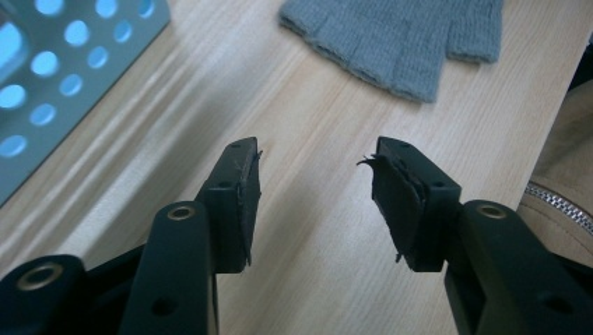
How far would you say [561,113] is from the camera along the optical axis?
0.710 feet

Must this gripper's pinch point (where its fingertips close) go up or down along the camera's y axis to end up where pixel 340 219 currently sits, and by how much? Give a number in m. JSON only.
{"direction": "down", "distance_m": 0.023}

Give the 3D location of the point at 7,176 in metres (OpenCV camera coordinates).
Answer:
(-0.112, 0.003, 0.117)

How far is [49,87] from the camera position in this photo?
0.356 ft

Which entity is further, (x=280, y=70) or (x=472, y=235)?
(x=280, y=70)

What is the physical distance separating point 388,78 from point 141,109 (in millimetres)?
121

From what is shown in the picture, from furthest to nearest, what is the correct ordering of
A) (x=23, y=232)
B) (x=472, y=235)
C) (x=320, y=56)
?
(x=320, y=56), (x=23, y=232), (x=472, y=235)

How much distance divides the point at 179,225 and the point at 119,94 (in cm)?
10.3

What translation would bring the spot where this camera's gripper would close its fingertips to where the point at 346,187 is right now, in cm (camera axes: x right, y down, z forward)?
(1.4, 0.8, 3.5)

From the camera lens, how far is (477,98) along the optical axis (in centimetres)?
16.8

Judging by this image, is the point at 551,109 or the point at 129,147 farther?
the point at 551,109

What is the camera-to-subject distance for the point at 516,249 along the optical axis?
0.060m

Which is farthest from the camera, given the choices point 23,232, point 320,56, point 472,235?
point 320,56

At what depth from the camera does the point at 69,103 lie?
0.122 meters

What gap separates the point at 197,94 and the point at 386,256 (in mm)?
119

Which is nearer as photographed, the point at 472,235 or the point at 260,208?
the point at 472,235

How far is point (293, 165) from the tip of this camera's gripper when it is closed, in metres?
0.036

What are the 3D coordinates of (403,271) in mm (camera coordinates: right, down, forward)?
(50, 49, 142)

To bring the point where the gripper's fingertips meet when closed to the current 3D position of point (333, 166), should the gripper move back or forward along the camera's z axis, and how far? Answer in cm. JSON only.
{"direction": "forward", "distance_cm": 3.7}

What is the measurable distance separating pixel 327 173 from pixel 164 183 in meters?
0.075

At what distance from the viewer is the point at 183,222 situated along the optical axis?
2.77 inches

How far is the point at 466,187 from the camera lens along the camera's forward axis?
15.6 cm

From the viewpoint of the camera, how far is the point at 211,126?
144 millimetres

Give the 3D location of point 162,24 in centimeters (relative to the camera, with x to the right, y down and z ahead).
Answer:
(-6.5, -7.0, 14.7)

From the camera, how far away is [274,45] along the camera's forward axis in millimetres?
158

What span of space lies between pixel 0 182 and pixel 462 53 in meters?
0.221
